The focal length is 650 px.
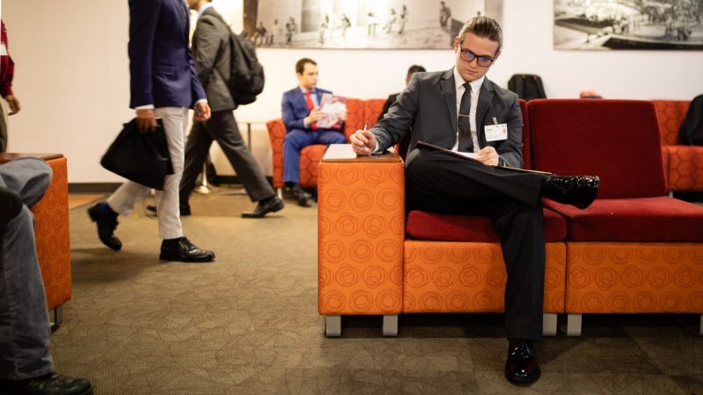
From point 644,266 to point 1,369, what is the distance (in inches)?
76.9

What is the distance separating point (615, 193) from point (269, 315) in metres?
1.46

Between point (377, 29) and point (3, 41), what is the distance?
3.77 metres

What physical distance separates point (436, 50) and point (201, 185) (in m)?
2.59

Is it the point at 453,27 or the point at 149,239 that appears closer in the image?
the point at 149,239

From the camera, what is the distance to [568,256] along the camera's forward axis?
2.18 meters

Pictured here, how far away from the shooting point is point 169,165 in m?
3.01

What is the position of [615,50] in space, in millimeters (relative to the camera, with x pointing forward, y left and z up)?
(6305, -2570, 1432)

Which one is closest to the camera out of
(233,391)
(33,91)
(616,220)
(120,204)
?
(233,391)

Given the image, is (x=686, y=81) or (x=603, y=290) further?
(x=686, y=81)

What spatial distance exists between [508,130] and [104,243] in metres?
2.25

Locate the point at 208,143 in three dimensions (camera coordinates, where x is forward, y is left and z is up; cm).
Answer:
(464, 102, 39)

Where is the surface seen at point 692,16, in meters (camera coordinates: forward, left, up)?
(6.23, -3.28, 1.75)

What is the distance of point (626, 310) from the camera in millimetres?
2197

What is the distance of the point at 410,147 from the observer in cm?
246

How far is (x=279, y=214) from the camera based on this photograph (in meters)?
4.80

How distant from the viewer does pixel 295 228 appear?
4.21m

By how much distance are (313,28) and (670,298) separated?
4.73m

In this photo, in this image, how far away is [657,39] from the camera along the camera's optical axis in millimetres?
6285

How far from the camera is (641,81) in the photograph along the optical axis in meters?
6.35

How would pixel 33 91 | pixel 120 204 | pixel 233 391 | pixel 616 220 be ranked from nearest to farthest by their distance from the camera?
pixel 233 391 → pixel 616 220 → pixel 120 204 → pixel 33 91

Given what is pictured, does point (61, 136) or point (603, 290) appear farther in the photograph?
point (61, 136)

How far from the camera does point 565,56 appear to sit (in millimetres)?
6309
